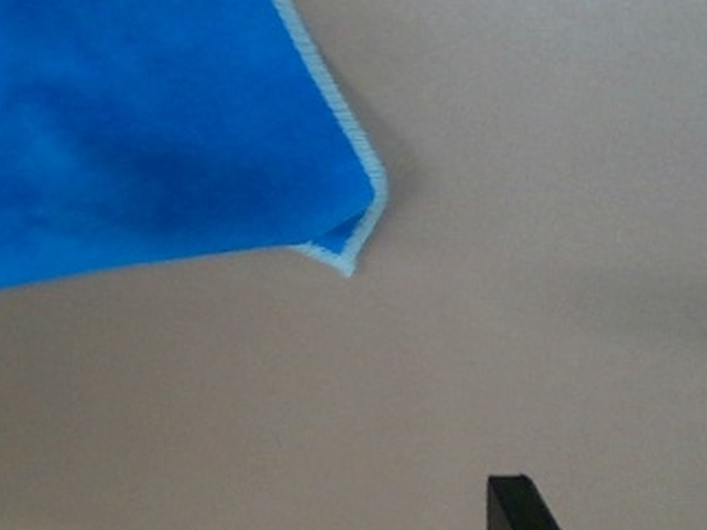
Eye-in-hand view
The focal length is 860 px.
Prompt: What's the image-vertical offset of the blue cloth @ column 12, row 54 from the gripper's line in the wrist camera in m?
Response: 0.087 up

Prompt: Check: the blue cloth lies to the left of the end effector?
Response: yes

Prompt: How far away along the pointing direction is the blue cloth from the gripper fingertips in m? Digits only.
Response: 0.166

